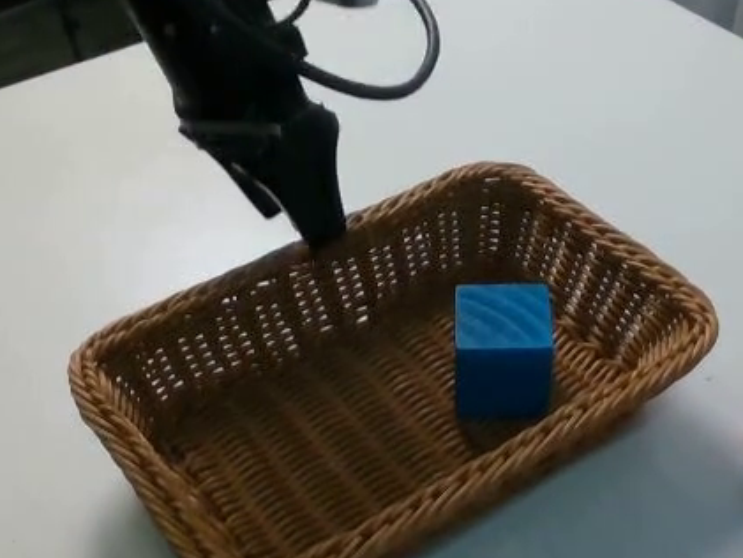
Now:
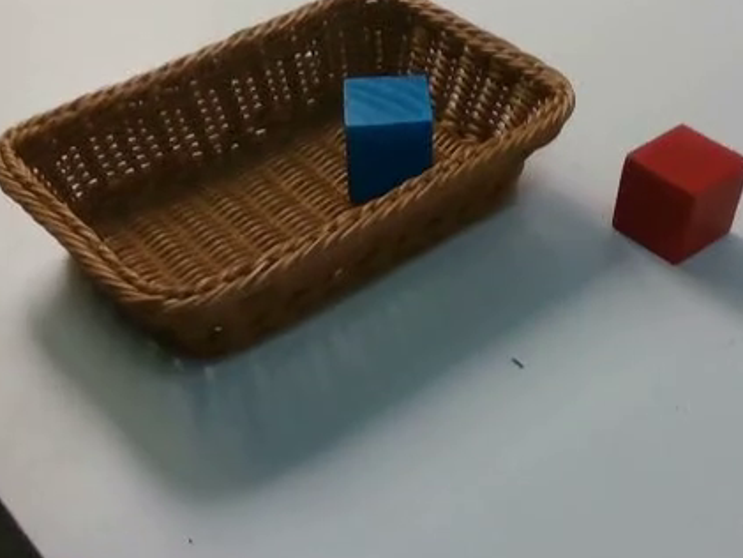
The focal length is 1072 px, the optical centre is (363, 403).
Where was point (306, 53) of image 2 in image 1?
[416, 236]
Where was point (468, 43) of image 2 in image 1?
[596, 241]
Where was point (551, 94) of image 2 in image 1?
[690, 319]
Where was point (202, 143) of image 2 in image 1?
[298, 337]
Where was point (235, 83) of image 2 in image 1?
[338, 272]
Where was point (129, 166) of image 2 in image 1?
[219, 365]
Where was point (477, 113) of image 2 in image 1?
[602, 317]
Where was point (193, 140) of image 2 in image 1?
[289, 334]
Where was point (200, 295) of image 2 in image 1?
out of view
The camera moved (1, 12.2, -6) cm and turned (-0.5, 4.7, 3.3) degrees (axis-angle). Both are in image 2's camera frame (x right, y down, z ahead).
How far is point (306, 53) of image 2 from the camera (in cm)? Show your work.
In image 1: (416, 236)
Lens distortion: small
Corrected for the turn = (416, 236) rotated by (0.5, -4.7, -3.3) degrees = (318, 226)
Disparity in y = 226 − 53 = 173 px
Pixels from centre = 226 − 403 = -177 px
Depth = (focal length × move down − pixels from centre × move ahead) ÷ disparity = (1072 × 12.2 − (-177) × (-6)) ÷ 173 = (13078.4 − 1062) ÷ 173 = 12016.4 ÷ 173 = 69.5 cm
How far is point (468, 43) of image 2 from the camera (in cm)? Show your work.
In image 1: (596, 241)
Lens distortion: small
Corrected for the turn = (596, 241) rotated by (0.5, -4.7, -3.3) degrees = (496, 223)
Disparity in y = 223 − 43 = 180 px
Pixels from centre = 223 − 403 = -180 px
Depth = (focal length × move down − pixels from centre × move ahead) ÷ disparity = (1072 × 12.2 − (-180) × (-6)) ÷ 180 = (13078.4 − 1080) ÷ 180 = 11998.4 ÷ 180 = 66.7 cm
